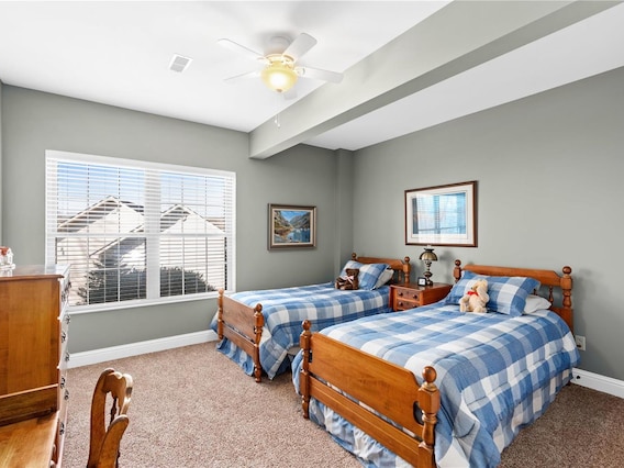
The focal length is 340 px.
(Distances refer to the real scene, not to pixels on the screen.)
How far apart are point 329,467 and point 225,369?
69.1 inches

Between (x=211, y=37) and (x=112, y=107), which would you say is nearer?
(x=211, y=37)

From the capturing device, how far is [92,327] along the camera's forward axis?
3701 mm

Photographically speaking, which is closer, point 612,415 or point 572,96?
point 612,415

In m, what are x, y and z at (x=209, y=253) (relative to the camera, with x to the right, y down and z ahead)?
(-1.31, 0.25, 4.45)

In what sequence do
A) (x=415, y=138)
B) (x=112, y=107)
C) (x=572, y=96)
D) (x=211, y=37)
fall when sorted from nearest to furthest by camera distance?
(x=211, y=37) < (x=572, y=96) < (x=112, y=107) < (x=415, y=138)

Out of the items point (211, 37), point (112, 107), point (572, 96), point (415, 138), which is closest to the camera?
point (211, 37)

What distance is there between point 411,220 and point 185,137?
3.04 metres

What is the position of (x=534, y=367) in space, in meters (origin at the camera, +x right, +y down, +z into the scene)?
(1.59, 0.95, 2.39)

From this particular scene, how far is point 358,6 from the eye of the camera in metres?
2.06

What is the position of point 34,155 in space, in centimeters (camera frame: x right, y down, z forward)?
(-266, -75, 341)

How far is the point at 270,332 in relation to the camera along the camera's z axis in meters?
3.24

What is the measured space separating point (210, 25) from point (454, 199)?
307 cm

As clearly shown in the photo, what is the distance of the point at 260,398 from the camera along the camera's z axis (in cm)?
291

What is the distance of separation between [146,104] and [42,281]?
275 centimetres

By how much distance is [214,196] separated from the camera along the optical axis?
447 centimetres

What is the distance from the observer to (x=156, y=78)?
3104mm

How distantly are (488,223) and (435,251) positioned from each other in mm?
741

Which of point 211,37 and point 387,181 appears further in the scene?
point 387,181

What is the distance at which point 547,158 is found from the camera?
10.6 ft

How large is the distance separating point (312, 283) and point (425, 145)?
99.9 inches

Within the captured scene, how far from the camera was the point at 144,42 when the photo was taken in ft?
8.28

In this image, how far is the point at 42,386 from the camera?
153 cm
